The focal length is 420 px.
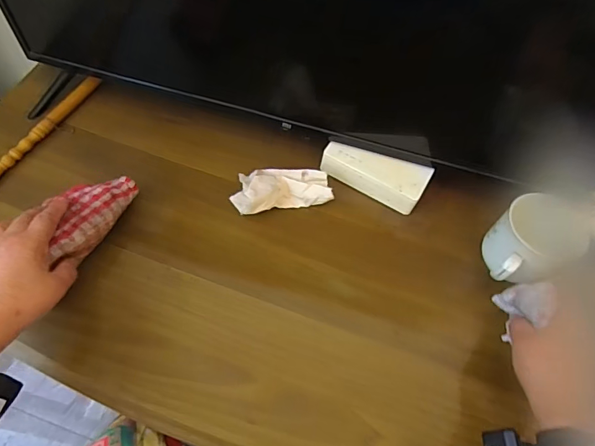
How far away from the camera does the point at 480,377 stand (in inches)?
18.26

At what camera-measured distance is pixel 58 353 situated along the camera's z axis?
1.345 feet

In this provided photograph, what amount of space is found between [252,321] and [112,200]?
0.206m

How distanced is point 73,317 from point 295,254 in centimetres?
25.0

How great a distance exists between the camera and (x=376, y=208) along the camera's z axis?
547 mm

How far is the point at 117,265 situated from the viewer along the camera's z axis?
1.525 ft

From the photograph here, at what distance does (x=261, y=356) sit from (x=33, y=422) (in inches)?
29.30

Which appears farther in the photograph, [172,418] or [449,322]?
[449,322]

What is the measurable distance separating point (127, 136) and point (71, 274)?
227 millimetres

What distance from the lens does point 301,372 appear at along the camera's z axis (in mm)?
435

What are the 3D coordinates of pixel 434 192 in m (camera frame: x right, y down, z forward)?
(0.178, -0.040, 0.565)

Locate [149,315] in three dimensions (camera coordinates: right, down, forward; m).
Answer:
(-0.158, 0.099, 0.446)

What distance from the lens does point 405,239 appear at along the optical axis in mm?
530

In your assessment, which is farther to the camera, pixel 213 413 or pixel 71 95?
pixel 71 95

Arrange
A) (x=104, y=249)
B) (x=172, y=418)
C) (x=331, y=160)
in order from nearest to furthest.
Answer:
1. (x=172, y=418)
2. (x=104, y=249)
3. (x=331, y=160)

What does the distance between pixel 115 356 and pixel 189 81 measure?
1.821ft

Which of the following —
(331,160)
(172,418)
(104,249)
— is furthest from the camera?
(331,160)

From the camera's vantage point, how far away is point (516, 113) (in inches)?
23.01

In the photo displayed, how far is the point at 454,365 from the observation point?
1.530 feet

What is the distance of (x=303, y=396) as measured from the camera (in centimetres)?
42.4

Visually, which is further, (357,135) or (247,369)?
(357,135)

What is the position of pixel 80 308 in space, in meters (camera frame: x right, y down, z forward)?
(-0.229, 0.090, 0.438)

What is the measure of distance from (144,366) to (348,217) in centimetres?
29.0
